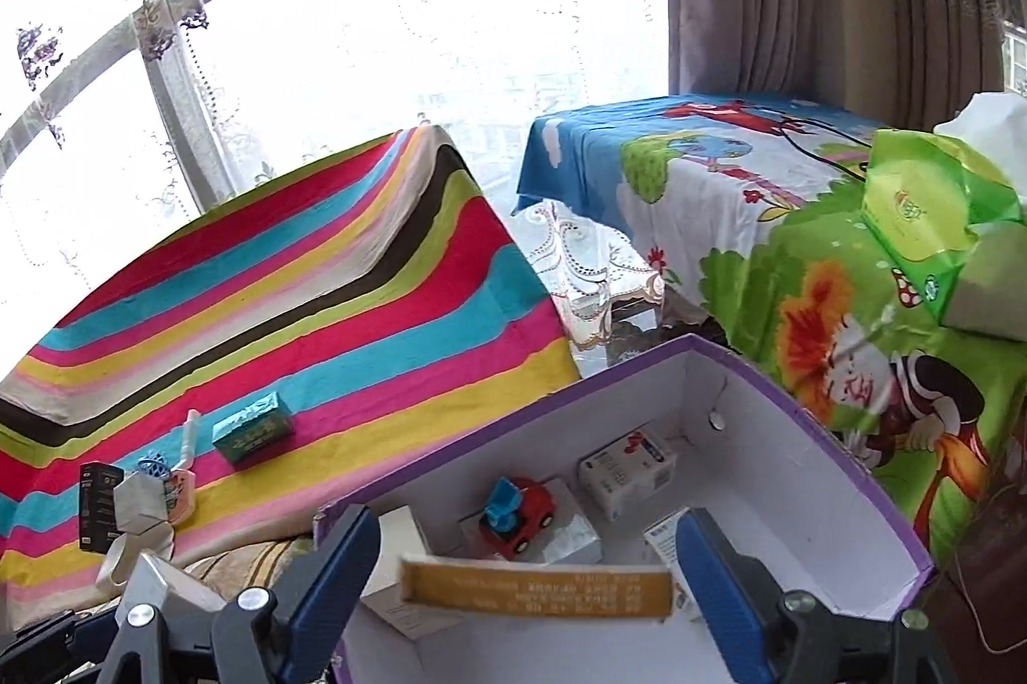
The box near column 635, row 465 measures 7 centimeters across.
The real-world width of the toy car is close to 6 centimeters.
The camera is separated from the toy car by 29 centimeters.
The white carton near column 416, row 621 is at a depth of 27 centimeters.
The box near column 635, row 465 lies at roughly 33 centimeters from the camera.
